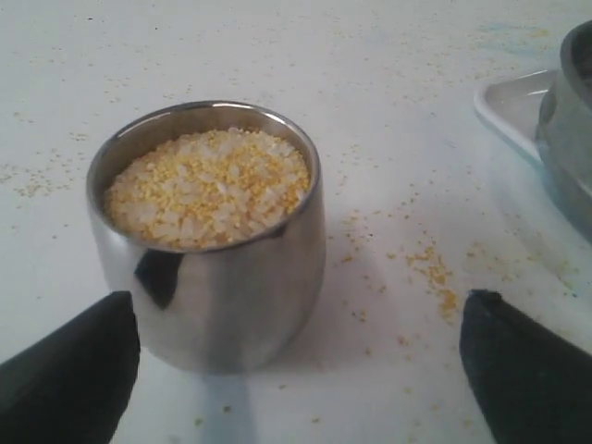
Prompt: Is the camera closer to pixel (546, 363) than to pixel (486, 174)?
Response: Yes

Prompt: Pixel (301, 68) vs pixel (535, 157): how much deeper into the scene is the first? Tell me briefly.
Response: Estimated 0.07 m.

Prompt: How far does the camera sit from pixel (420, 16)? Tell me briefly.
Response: Somewhere near 0.40 m.

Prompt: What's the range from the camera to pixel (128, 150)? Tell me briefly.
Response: 0.15 m from the camera.

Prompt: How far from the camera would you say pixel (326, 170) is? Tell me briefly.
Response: It's roughly 0.25 m from the lens.

